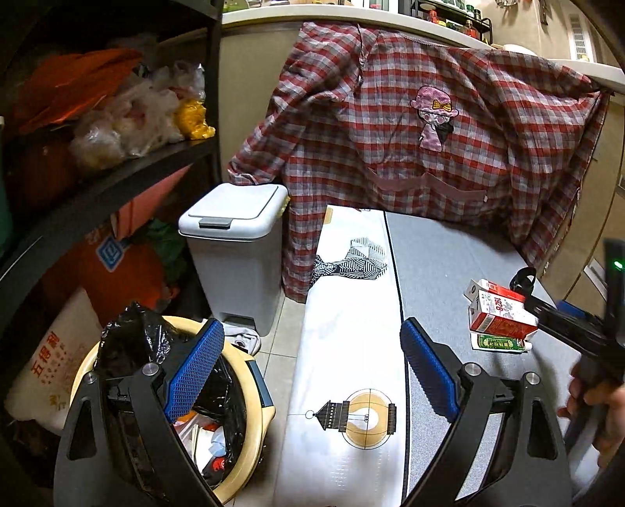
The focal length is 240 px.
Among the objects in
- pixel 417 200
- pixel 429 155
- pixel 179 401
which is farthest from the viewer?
pixel 417 200

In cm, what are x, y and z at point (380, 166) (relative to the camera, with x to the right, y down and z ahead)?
(15.9, -20.7, 52.9)

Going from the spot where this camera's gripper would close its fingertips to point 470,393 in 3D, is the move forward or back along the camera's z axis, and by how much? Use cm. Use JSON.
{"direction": "back", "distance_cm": 7.6}

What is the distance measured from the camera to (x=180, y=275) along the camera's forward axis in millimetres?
623

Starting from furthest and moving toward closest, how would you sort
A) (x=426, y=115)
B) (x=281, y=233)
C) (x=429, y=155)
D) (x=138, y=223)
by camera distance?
(x=281, y=233)
(x=429, y=155)
(x=426, y=115)
(x=138, y=223)

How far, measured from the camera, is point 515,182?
338 mm

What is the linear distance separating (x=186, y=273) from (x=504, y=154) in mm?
868

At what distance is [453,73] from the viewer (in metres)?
0.340

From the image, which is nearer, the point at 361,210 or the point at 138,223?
the point at 138,223

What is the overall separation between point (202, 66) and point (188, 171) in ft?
0.949

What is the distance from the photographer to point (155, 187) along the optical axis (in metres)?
0.384

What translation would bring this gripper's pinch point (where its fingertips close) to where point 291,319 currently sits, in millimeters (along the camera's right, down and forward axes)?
(-60, 151, 532)

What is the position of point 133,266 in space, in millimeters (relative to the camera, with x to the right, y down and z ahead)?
(-360, 26, 385)

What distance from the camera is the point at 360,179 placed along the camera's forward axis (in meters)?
0.593

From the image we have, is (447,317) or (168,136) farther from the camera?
(168,136)

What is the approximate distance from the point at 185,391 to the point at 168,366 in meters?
0.011

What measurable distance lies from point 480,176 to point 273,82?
511 mm

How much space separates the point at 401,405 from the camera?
194 millimetres

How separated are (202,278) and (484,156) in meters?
0.671

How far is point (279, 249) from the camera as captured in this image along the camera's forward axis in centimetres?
62.1

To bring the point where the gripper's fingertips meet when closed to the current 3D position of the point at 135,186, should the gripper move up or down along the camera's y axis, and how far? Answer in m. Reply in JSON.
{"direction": "up", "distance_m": 0.141}

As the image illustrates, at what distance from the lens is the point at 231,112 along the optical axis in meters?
0.510

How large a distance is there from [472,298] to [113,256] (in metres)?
0.618

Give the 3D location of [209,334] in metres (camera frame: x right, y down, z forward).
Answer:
(-0.045, 0.035, 0.093)

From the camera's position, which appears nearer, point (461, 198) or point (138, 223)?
point (138, 223)

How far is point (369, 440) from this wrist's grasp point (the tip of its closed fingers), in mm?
148

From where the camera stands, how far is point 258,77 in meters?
0.455
